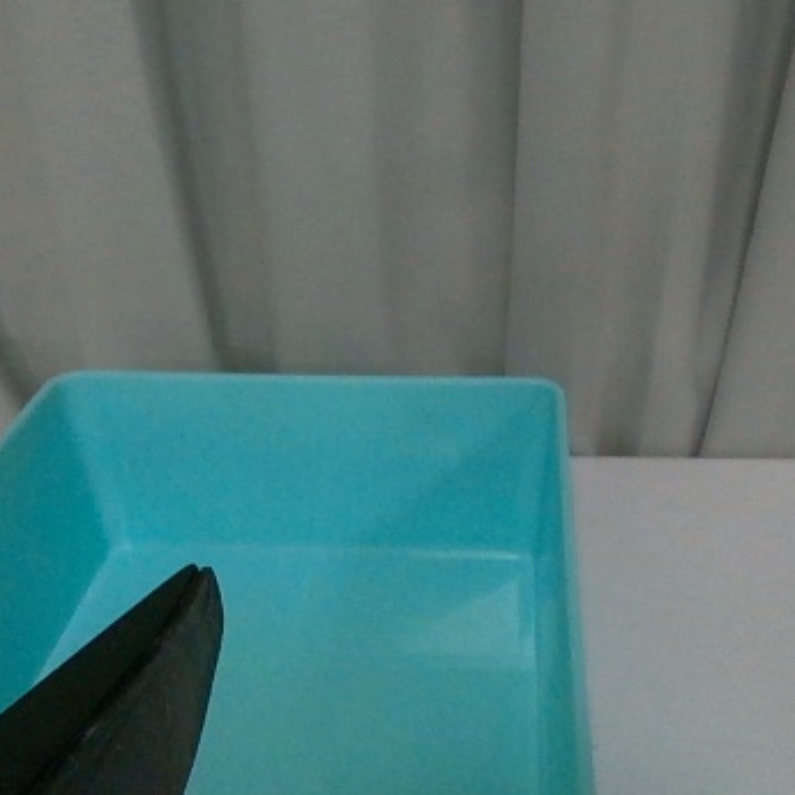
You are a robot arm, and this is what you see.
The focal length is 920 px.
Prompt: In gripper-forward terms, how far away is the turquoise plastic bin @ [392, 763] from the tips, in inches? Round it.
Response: 7

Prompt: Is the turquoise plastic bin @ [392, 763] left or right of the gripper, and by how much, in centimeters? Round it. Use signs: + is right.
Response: -5

